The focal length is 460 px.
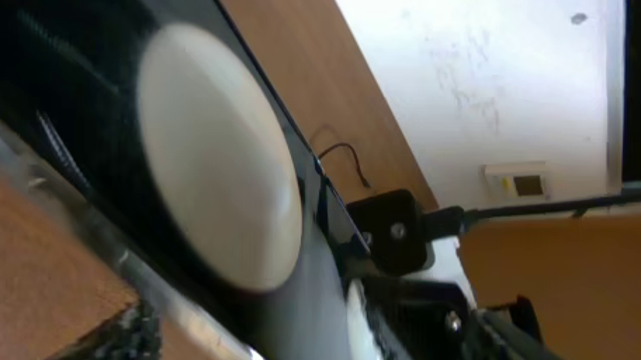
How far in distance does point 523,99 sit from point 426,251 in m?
0.657

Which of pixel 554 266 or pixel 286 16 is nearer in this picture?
pixel 286 16

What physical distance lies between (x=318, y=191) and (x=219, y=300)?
6.1 centimetres

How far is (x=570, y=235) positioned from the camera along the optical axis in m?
1.054

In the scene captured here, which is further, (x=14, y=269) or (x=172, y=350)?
(x=172, y=350)

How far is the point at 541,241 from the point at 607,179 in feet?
0.724

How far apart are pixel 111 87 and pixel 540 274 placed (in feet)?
3.661

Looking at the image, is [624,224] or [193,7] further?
[624,224]

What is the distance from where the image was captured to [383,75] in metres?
0.825

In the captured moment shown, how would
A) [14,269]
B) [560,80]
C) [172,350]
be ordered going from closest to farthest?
[14,269] < [172,350] < [560,80]

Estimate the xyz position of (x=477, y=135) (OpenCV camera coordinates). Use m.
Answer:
(0.311, -0.088, 0.902)

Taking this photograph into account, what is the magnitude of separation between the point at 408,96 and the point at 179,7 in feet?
2.625

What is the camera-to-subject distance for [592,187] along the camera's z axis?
0.954 m

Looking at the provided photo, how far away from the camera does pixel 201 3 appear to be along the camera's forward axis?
0.318ft

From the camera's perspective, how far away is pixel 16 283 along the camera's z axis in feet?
0.983

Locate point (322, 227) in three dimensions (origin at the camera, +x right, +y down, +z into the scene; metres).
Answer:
(0.001, 0.013, 0.127)

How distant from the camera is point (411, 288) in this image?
17.2 cm

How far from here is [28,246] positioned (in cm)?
30.7

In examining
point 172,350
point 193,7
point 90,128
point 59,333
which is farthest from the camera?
point 172,350

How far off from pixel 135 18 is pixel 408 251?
192mm

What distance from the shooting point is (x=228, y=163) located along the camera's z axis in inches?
3.55

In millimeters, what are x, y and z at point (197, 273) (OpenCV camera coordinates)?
(-19, 15, 72)

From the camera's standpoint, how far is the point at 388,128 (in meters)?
0.886
